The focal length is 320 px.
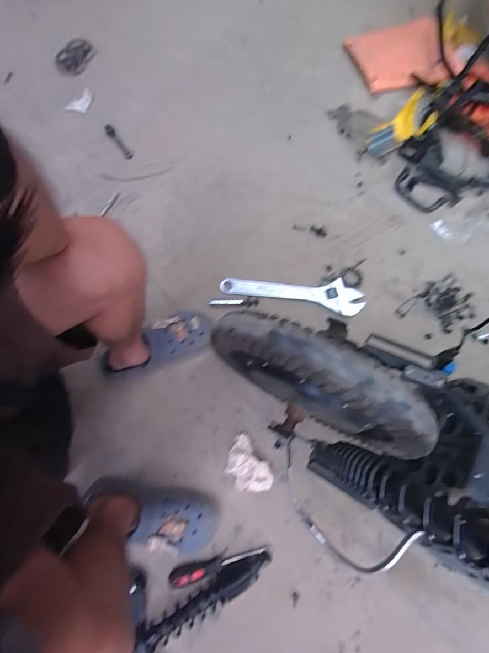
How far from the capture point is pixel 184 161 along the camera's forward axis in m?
0.86

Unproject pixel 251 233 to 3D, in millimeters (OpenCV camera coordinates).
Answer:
(20, -245, 849)

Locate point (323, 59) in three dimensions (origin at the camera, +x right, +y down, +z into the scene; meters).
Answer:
(0.245, -0.824, 0.990)

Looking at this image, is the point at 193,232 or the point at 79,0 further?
the point at 79,0

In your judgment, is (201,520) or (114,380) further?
(114,380)

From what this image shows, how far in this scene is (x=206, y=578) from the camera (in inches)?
23.99

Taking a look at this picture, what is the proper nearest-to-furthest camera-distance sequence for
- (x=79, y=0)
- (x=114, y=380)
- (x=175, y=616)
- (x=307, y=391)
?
(x=307, y=391) → (x=175, y=616) → (x=114, y=380) → (x=79, y=0)

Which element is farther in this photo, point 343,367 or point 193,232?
point 193,232

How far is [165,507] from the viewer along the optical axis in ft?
1.99

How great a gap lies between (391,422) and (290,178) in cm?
72.9

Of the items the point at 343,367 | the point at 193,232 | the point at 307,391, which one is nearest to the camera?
the point at 343,367

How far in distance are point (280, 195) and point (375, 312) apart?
402mm

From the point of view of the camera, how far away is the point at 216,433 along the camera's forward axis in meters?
0.71

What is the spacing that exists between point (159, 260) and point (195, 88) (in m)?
0.61

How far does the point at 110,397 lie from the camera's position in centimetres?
73.0

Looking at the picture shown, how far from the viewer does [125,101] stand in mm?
920

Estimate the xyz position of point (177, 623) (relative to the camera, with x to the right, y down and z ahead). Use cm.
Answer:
(-11.7, 52.4, 56.6)

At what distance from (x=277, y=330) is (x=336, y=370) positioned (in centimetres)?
8.6

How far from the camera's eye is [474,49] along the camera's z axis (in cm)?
97.8

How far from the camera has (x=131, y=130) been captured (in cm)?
88.8

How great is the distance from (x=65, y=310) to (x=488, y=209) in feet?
3.53

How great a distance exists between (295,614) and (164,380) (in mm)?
523

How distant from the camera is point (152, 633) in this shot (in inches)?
21.95
